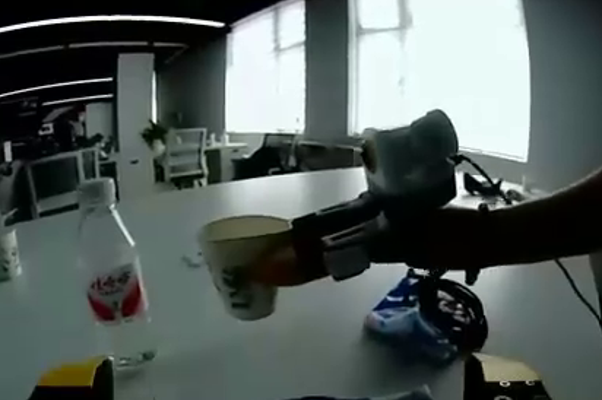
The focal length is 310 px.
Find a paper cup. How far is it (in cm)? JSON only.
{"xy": [234, 243], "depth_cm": 24.2}
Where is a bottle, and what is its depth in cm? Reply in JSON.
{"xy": [110, 264], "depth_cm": 21.4}
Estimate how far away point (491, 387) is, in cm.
6.9
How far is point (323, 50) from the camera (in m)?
2.862
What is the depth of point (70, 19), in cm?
241.4
